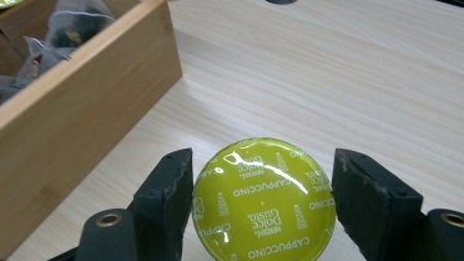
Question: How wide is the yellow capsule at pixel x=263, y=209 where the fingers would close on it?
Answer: 1.7 inches.

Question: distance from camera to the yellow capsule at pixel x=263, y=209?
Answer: 3.1 inches.

